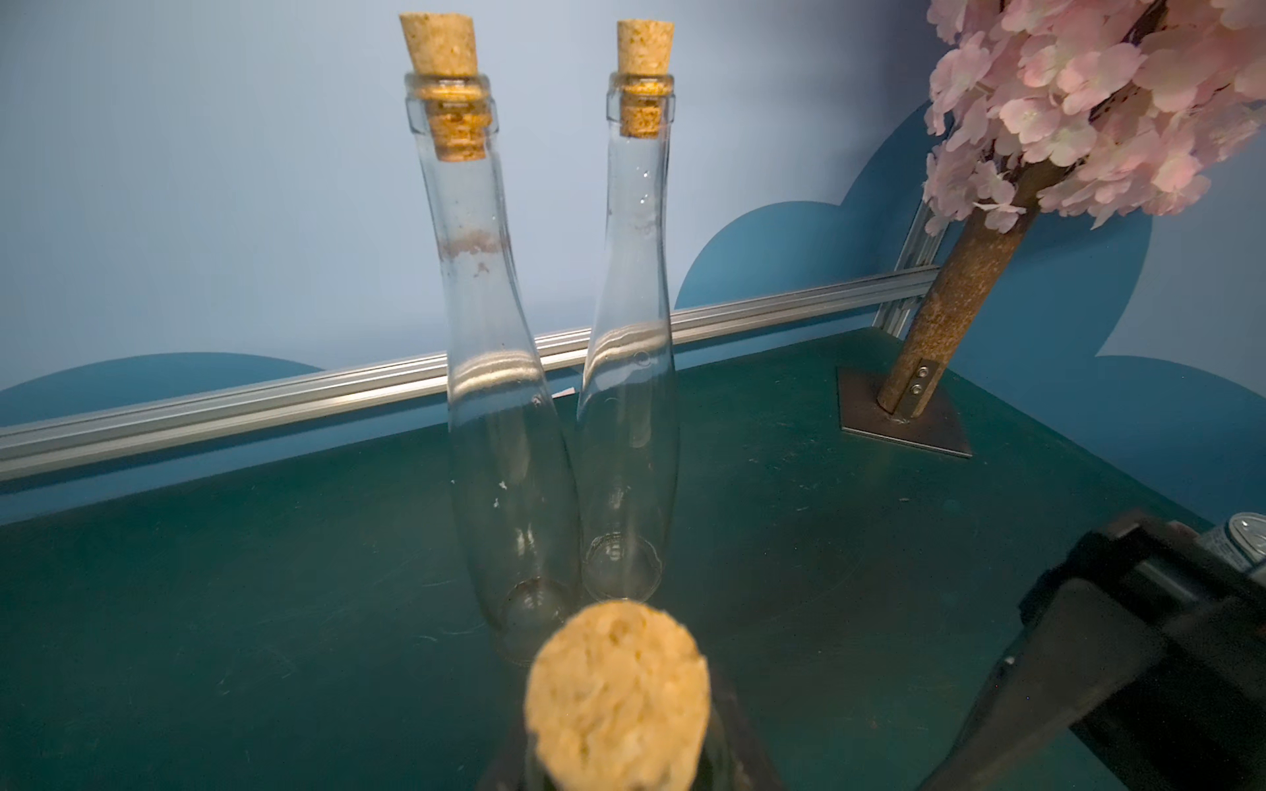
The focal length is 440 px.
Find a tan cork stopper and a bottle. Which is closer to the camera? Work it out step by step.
Tan cork stopper: at (617, 706), depth ≈ 7.0 cm
Bottle: at (516, 515), depth ≈ 22.5 cm
Comparison: 7.0 < 22.5
Closer: tan cork stopper
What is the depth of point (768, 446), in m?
0.510
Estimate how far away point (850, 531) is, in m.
0.427
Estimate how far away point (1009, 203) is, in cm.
38.1
